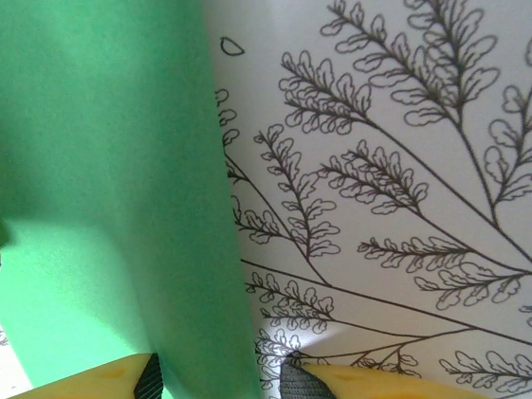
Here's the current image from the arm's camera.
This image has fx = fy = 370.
the paper at pixel (376, 117) left/right of gripper: Right.
sideways offset of the green sheet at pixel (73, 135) from fingertips: Left by 3.4 cm.
forward distance from the jaw tips along the tool axis to the green sheet: 0.7 cm.
